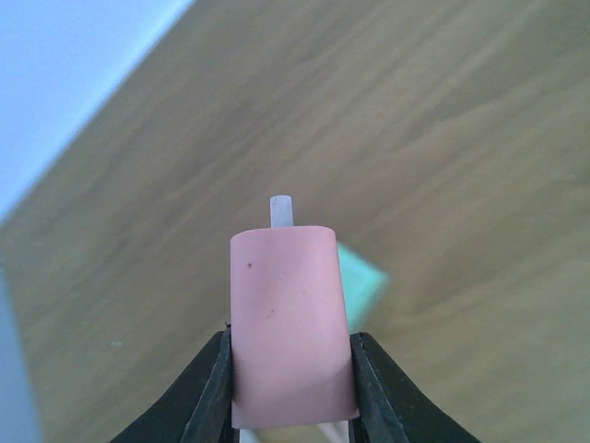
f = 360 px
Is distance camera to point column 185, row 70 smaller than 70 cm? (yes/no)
Yes.
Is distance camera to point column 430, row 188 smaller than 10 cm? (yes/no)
No.
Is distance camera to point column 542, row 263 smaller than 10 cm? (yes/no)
No.
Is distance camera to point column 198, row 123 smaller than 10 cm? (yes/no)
No.
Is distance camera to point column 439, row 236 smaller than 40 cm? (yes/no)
Yes.
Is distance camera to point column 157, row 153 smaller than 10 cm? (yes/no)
No.
